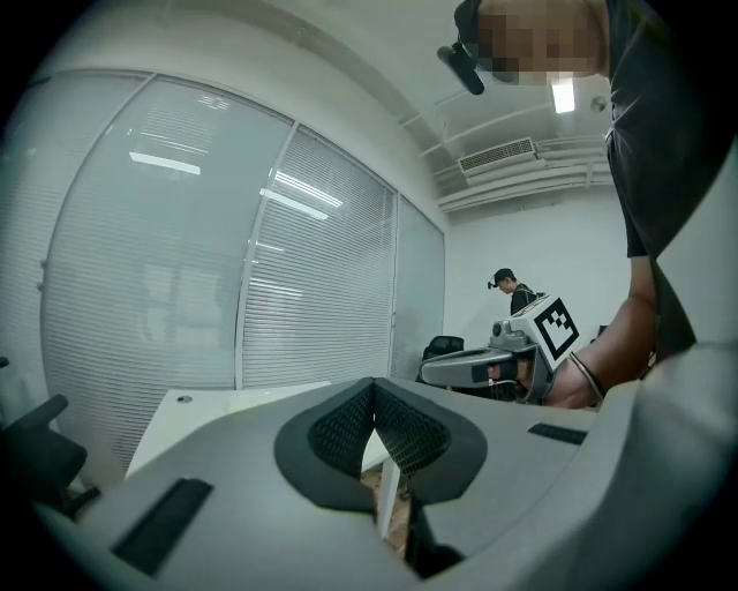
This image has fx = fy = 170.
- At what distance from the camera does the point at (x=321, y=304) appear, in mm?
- I'd say 978 millimeters.
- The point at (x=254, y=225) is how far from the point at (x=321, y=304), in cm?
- Roughly 54.2 centimeters in a straight line.
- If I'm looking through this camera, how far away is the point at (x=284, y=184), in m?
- Approximately 0.812 meters.
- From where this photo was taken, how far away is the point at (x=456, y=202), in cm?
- Maybe 205.5 centimeters.
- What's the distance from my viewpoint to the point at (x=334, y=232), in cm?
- The depth is 105.2 centimeters.
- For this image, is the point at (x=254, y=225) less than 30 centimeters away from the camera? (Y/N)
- N
